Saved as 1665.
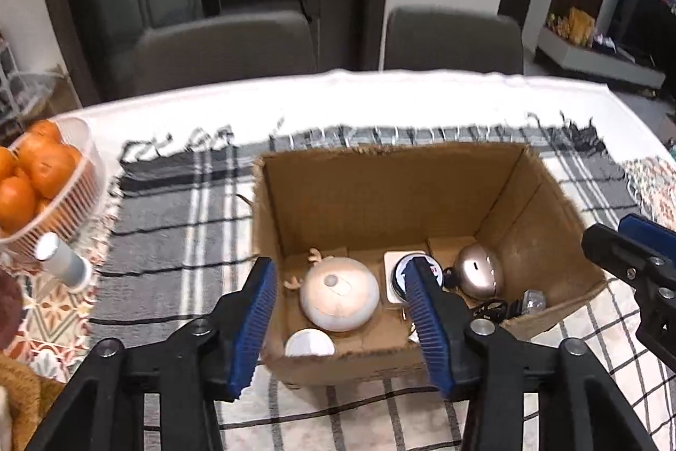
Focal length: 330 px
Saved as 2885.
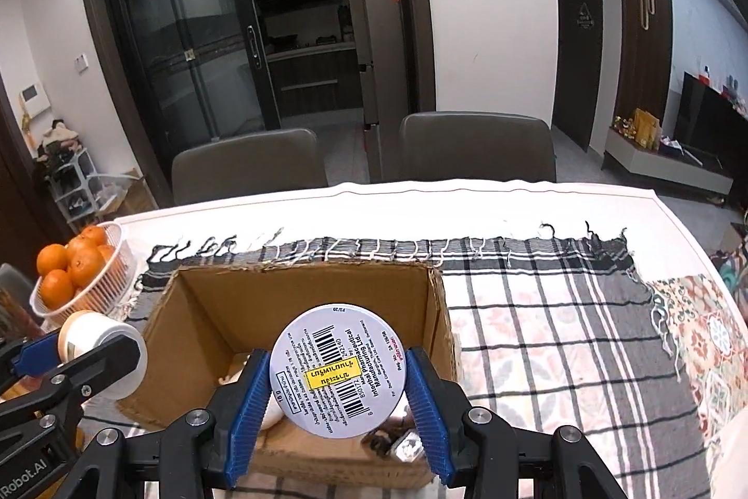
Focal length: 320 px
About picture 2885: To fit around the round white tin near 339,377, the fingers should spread 1.8 in.
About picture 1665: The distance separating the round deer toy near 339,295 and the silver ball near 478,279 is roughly 5.4 in.
